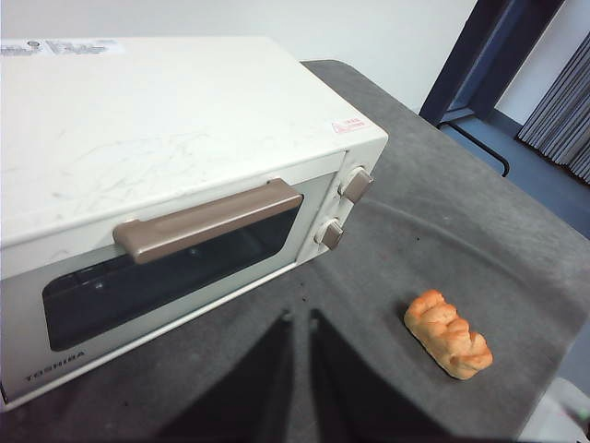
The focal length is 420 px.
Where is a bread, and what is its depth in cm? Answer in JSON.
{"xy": [447, 334], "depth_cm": 47.7}
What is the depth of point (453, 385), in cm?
48.6
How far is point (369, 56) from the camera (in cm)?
122.8
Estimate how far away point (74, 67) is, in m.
0.33
